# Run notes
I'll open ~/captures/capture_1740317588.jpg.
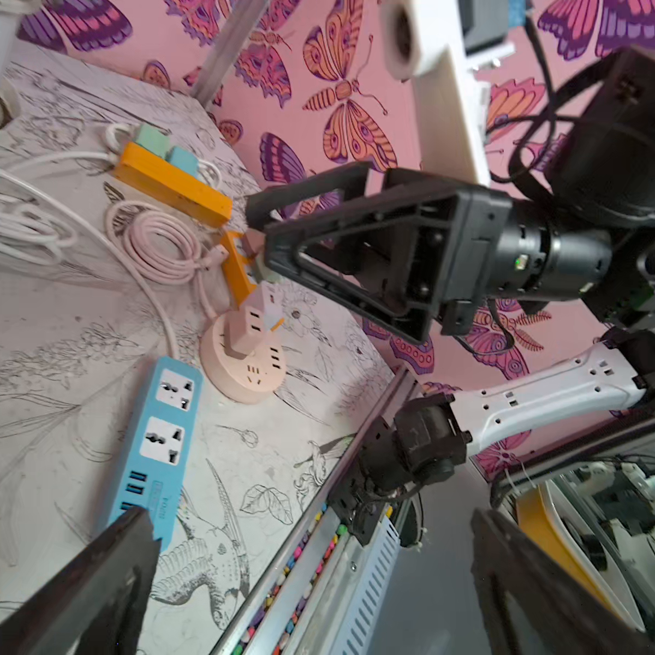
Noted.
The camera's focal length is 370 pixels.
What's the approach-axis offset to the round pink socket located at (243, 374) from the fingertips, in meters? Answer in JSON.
{"estimate_m": 0.28}
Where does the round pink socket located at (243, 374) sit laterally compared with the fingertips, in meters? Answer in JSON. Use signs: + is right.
{"right_m": -0.08}
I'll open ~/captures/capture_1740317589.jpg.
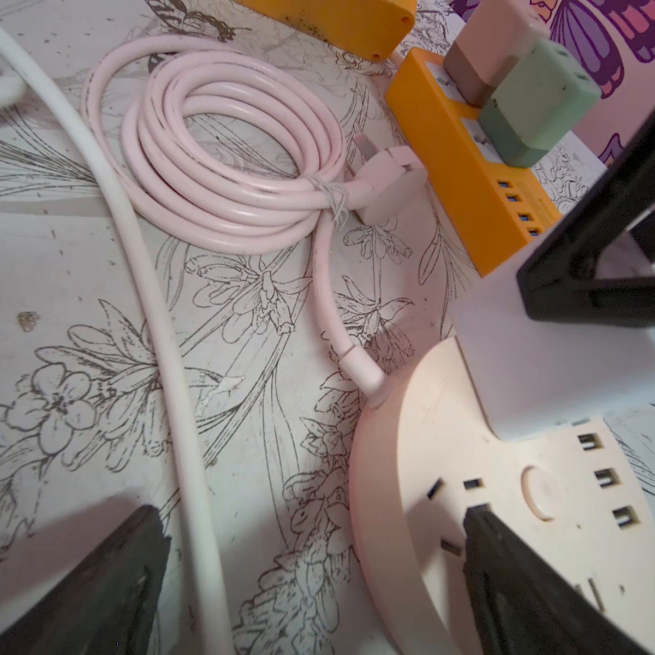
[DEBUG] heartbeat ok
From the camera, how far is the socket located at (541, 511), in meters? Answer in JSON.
{"estimate_m": 0.10}
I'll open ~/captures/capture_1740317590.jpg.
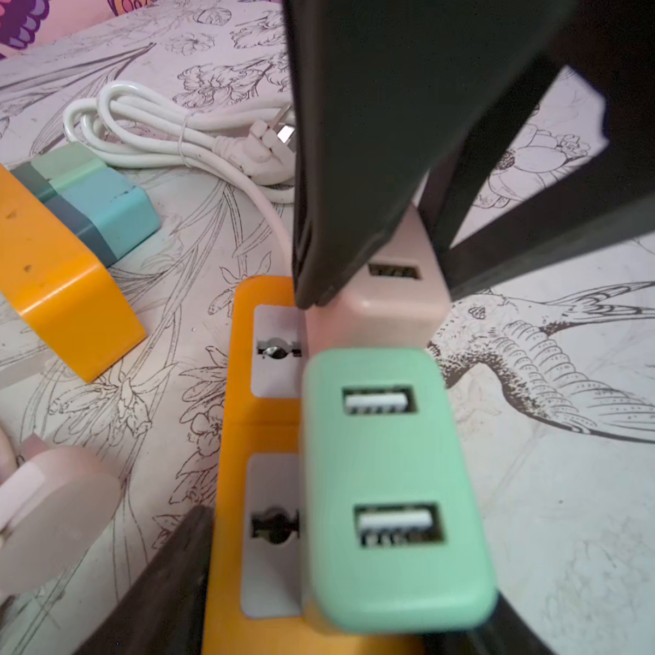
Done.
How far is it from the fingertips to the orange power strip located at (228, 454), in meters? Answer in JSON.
{"estimate_m": 0.03}
